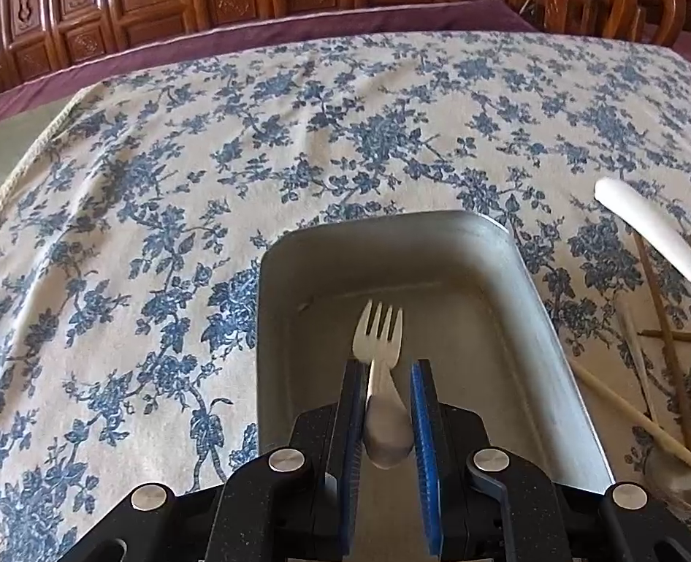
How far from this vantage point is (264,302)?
7.90 inches

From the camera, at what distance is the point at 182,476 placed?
0.639 ft

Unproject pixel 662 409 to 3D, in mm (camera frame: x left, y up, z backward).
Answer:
(-165, -71, -187)

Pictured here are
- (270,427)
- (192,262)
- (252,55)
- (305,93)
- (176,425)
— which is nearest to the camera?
(270,427)

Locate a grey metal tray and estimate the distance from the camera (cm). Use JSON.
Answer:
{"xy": [462, 291], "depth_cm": 24.7}

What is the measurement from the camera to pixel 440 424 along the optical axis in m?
0.094

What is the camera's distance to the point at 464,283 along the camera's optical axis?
246 mm

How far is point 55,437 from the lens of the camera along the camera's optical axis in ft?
0.686

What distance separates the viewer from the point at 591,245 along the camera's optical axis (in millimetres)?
268

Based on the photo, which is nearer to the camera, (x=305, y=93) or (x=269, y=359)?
(x=269, y=359)

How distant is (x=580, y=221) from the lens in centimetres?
28.5

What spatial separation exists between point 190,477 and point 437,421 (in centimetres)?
15.3

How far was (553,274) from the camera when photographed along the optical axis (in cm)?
25.7

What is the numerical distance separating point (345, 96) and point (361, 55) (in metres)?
0.126

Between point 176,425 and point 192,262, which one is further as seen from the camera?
point 192,262

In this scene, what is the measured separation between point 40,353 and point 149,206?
0.144 metres

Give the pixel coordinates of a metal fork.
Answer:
[379, 341]

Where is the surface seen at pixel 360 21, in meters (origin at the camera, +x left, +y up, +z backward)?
(-0.024, 0.615, -0.944)

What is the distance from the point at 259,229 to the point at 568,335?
210mm
